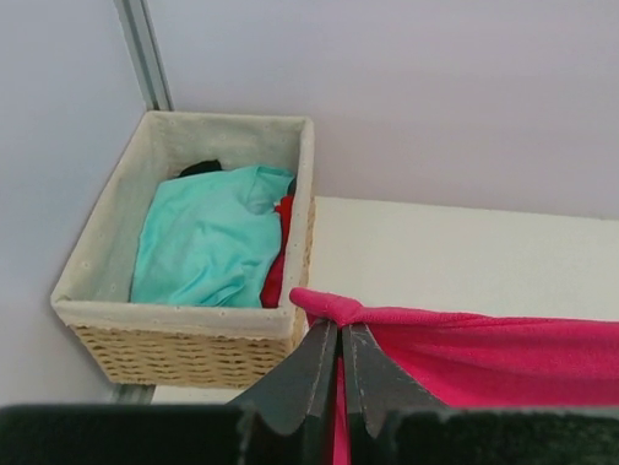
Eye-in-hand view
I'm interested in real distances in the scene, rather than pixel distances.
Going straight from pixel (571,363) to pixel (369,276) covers 0.610 m.
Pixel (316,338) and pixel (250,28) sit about 0.630 m from each other.
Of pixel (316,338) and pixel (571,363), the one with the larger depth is pixel (571,363).
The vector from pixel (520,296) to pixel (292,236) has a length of 0.383 m.
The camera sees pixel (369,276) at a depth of 0.748 m.
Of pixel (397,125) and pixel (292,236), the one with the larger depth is pixel (397,125).
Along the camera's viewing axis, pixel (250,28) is 0.666 m out.
